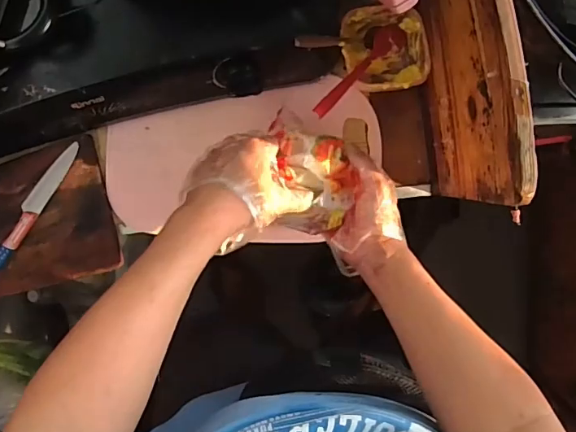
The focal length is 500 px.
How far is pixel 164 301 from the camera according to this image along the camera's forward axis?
397 mm

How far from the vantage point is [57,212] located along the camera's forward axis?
60.8 cm

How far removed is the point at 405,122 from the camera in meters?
0.616

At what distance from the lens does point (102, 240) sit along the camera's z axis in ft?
1.977

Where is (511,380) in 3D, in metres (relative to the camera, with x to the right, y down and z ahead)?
(0.195, 0.135, 0.384)

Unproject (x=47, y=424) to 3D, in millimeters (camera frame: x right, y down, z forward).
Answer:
(-174, 148, 311)

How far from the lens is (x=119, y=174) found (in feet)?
2.012

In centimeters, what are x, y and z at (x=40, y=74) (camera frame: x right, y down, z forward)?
(-28.9, -17.7, 52.9)

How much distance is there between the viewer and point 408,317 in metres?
0.464

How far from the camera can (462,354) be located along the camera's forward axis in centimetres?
41.2

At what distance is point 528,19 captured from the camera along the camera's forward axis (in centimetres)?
54.4

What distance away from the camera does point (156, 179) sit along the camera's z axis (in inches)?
24.03
